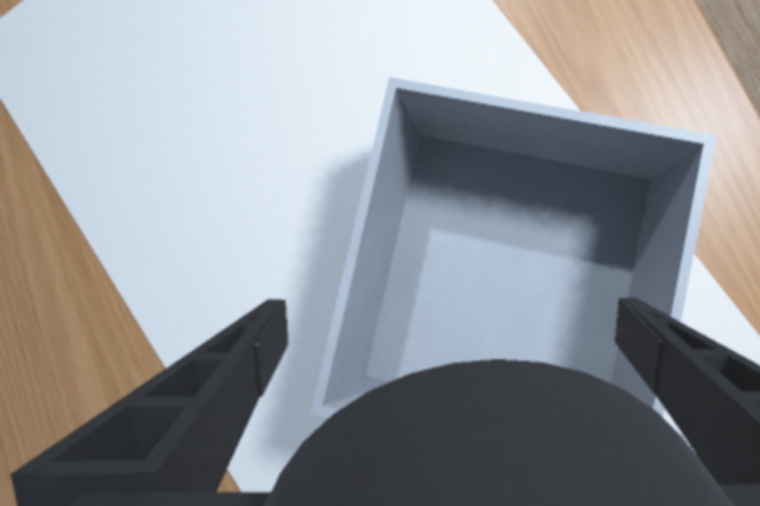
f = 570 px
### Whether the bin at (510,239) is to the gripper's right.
Yep.

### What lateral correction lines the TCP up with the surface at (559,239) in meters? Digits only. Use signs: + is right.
0.071

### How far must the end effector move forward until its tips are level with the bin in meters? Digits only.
0.163

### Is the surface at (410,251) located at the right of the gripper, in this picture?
Nope.

